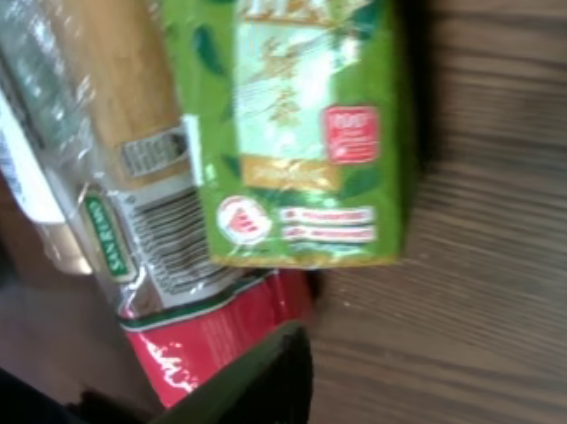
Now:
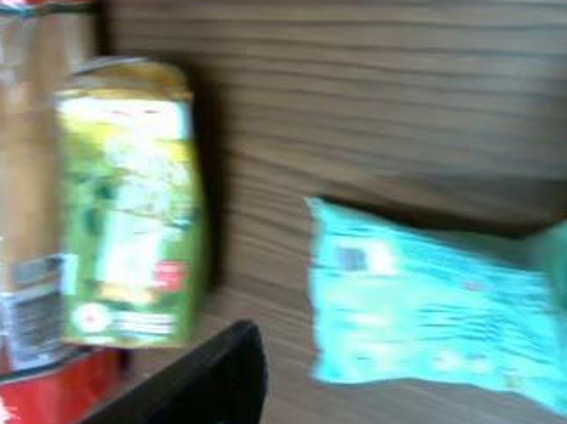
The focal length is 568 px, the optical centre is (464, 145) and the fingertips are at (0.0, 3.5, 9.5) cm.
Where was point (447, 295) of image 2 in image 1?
out of view
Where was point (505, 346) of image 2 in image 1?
out of view
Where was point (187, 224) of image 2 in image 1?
[367, 26]
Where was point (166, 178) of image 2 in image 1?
out of view
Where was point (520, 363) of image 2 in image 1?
out of view
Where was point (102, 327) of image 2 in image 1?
[262, 236]
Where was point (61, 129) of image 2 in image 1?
out of view
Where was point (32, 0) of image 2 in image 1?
out of view
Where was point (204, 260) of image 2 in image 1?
[406, 105]
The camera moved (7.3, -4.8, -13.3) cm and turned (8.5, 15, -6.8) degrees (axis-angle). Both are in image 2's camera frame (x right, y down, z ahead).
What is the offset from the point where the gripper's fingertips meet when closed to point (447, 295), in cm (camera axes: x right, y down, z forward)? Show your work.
Same point in image 1: out of view, so can't triangulate
Depth by eye ≈ 23.3 cm
Right of the camera = (x − centre x) × depth / focal length = (447 − 464) × 23.3 / 568 = -0.7 cm
Down from the camera = (y − centre y) × depth / focal length = (295 − 145) × 23.3 / 568 = 6.2 cm
From the fingertips = (right, down, depth) − fingertips = (-0.7, 6.2, 23.3) − (0.0, 3.5, 9.5) = (-0.7, 2.7, 13.8) cm
Between the fingers? no
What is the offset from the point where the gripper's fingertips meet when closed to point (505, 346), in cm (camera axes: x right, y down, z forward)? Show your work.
Same point in image 1: out of view, so can't triangulate
Depth by eye ≈ 23.2 cm
Right of the camera = (x − centre x) × depth / focal length = (505 − 464) × 23.2 / 568 = 1.7 cm
Down from the camera = (y − centre y) × depth / focal length = (346 − 145) × 23.2 / 568 = 8.2 cm
From the fingertips = (right, down, depth) − fingertips = (1.7, 8.2, 23.2) − (0.0, 3.5, 9.5) = (1.7, 4.7, 13.7) cm
Between the fingers? no
